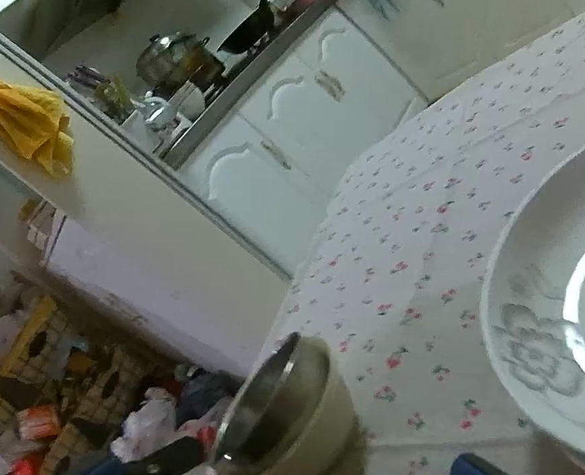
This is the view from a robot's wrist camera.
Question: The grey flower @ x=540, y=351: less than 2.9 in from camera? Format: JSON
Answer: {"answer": false}

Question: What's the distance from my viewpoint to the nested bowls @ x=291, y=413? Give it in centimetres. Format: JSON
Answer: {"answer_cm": 24.1}

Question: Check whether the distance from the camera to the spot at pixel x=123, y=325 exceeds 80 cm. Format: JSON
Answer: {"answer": true}

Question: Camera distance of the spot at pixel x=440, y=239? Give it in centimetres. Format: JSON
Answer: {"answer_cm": 35.7}

